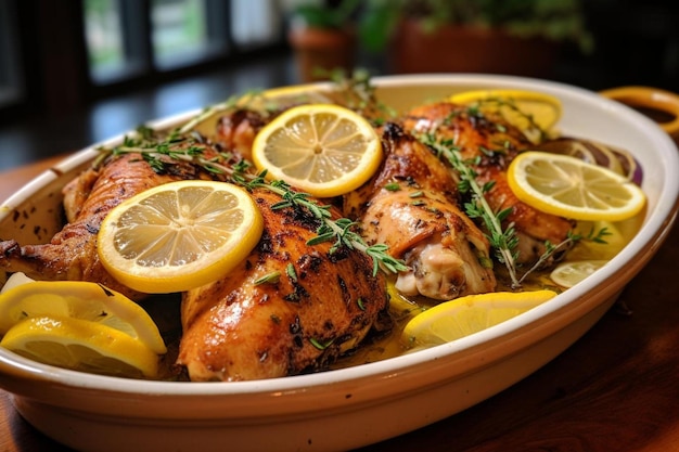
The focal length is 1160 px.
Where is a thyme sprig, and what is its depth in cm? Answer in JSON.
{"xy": [258, 180], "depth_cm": 48.3}
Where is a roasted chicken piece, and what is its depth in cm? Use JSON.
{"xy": [281, 305], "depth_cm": 41.9}
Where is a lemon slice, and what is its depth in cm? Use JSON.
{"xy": [178, 234], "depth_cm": 43.5}
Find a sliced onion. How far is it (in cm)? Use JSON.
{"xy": [597, 155], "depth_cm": 58.8}
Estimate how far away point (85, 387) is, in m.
0.381
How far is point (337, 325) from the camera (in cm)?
42.9
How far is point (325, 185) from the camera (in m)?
0.502
